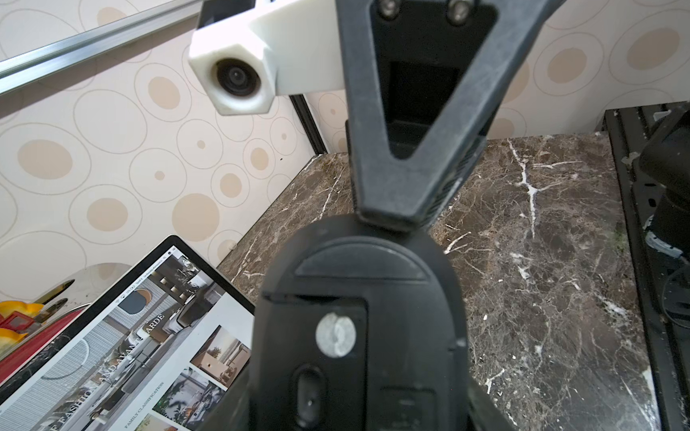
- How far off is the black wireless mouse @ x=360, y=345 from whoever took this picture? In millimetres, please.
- Its depth is about 62 millimetres.
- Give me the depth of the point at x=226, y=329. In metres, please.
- Estimated at 0.370 metres.
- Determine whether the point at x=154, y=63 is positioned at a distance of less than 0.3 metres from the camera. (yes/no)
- no
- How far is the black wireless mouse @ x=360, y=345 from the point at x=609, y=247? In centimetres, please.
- The distance is about 42.3 centimetres.
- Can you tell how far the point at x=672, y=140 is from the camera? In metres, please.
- That's 0.249 metres.
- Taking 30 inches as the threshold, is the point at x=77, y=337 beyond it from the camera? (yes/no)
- no
